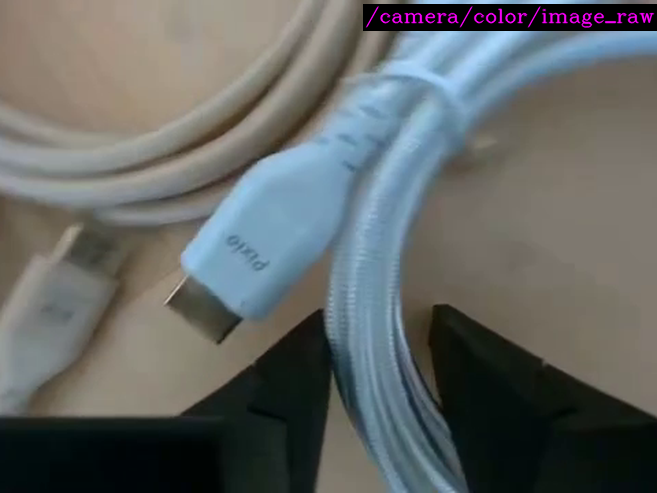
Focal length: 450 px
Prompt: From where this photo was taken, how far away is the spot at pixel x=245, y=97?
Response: About 10.7 centimeters

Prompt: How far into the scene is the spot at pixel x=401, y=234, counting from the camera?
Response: About 9.0 centimeters

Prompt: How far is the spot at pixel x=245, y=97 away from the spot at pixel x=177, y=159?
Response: About 2.2 centimeters

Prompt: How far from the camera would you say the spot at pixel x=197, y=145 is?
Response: About 11.0 centimeters

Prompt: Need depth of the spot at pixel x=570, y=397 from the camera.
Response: About 6.1 centimeters

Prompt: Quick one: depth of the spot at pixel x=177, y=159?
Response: About 10.9 centimeters

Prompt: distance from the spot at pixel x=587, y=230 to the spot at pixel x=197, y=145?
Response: About 9.9 centimeters

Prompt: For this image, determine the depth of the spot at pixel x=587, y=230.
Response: About 10.8 centimeters

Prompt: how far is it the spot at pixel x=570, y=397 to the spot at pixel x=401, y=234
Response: About 4.2 centimeters

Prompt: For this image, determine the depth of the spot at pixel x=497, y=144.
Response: About 11.0 centimeters

